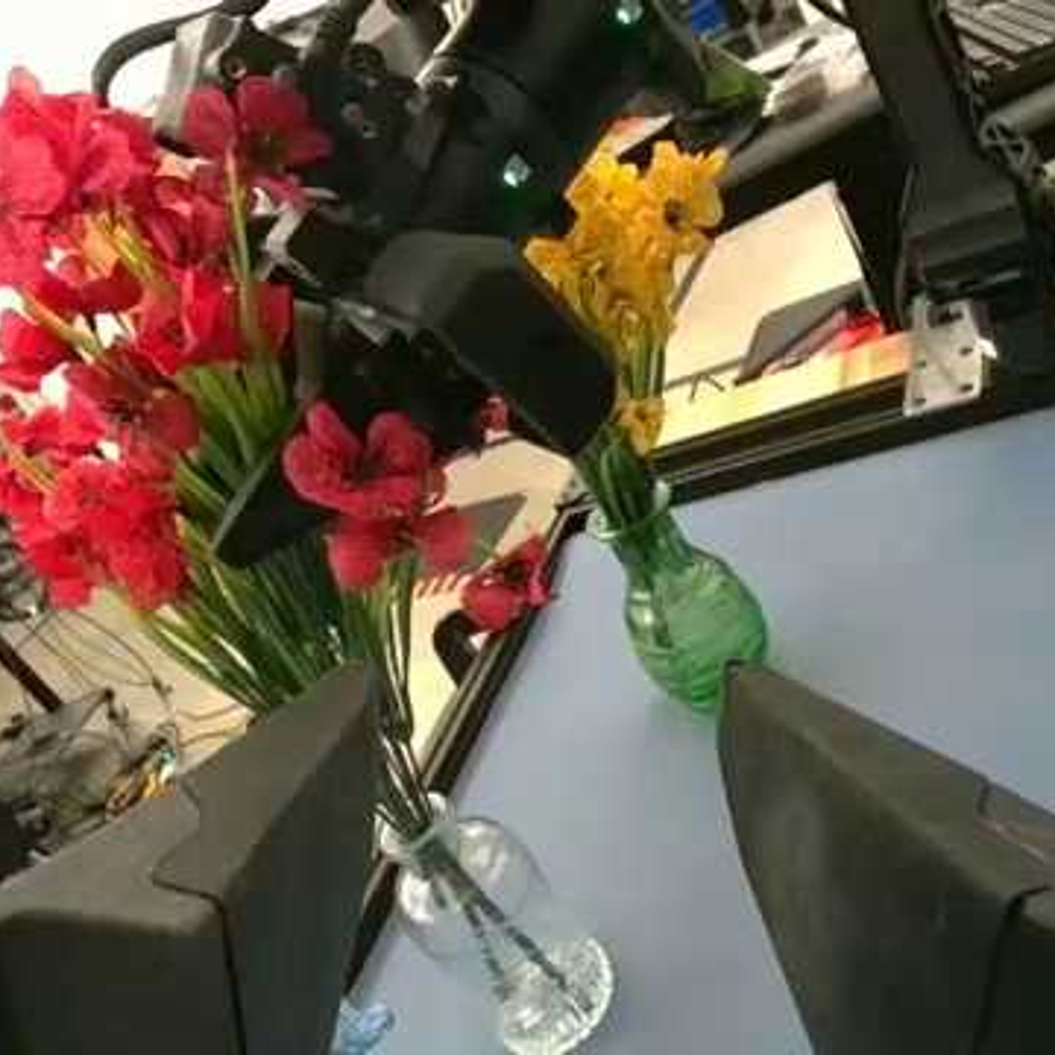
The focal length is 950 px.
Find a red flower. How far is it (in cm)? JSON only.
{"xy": [253, 130], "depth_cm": 22.5}
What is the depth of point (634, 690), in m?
0.603
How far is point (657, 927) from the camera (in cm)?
44.8
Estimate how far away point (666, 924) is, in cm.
44.7
